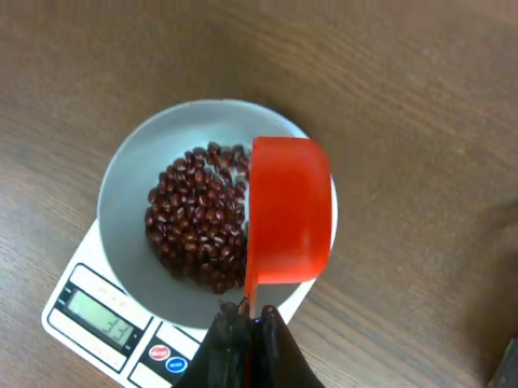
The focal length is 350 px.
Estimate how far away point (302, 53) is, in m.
0.274
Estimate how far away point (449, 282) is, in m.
0.256
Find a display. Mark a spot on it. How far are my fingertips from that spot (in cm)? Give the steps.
Where the fingertips would meet: at (254, 322), depth ≈ 9.5 cm
Display: at (100, 318), depth ≈ 25.1 cm
Forward = object depth − fingertip depth = 25.1 − 9.5 = 15.6 cm
Right of the fingertips ≈ -11.1 cm
Down from the fingertips ≈ 5.5 cm
Distance = √(forward² + right² + down²) = √(15.6² + (-11.1)² + 5.5²) = 19.9 cm
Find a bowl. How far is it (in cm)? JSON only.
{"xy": [226, 122], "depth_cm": 20.4}
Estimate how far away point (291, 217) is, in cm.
9.9
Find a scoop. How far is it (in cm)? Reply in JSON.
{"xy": [290, 201], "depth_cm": 10.0}
